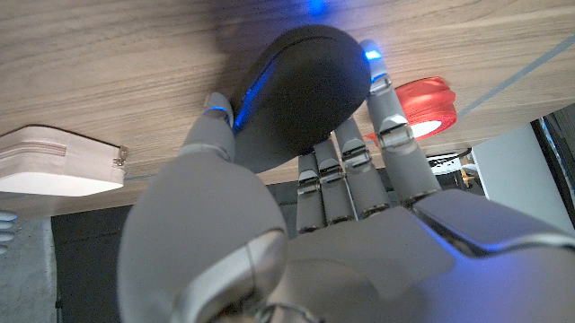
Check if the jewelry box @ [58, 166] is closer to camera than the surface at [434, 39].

nope

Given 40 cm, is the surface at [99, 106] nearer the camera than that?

yep

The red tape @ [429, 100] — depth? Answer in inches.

9.1 in

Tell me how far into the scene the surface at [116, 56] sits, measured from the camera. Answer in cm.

15.8 cm

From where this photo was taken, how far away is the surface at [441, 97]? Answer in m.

0.232 m

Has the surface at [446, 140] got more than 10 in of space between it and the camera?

yep

